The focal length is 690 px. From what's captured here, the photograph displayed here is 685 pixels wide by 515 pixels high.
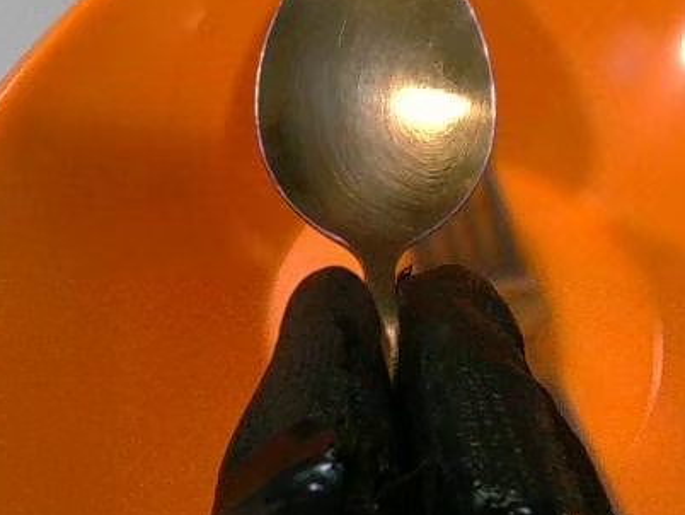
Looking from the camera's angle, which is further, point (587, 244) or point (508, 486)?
point (587, 244)

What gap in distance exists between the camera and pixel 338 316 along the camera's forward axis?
0.266 feet

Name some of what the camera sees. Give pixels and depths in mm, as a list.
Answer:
- brass-coloured metal spoon (375, 99): 118 mm

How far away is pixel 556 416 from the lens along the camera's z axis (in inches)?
2.61

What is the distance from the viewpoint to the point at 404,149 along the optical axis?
0.391ft

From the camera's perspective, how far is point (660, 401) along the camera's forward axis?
157 mm

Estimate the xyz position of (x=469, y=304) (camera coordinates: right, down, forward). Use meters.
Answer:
(0.015, 0.006, 0.083)

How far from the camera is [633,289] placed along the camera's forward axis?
0.539 ft

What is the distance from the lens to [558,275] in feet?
0.542

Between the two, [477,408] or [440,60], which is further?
[440,60]

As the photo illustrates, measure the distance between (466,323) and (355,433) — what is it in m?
0.021

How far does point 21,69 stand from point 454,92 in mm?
75

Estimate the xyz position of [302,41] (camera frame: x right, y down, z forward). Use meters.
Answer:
(-0.007, -0.037, 0.117)

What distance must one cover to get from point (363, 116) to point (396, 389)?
58mm

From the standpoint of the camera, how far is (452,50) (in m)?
0.119

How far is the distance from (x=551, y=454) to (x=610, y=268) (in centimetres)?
11.5

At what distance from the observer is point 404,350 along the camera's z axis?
0.259 feet

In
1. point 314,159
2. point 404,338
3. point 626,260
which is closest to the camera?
point 404,338
